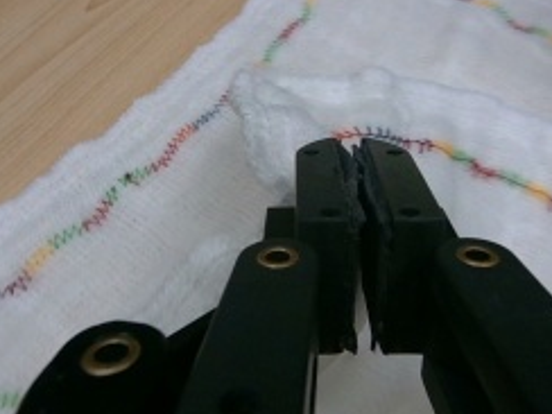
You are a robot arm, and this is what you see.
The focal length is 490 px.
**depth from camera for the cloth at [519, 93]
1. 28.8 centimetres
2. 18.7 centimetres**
2. 18.7 centimetres

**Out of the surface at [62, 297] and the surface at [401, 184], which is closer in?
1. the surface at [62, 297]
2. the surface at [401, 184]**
2. the surface at [401, 184]

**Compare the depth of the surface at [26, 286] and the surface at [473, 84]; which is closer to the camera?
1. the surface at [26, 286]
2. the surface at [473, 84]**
1. the surface at [26, 286]

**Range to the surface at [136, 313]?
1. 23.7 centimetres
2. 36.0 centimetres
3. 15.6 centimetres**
3. 15.6 centimetres

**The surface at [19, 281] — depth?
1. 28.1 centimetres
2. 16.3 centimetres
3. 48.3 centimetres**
2. 16.3 centimetres

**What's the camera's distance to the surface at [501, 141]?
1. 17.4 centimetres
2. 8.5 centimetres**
1. 17.4 centimetres

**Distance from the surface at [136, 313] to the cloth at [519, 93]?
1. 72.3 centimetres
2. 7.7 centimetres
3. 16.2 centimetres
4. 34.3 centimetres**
3. 16.2 centimetres

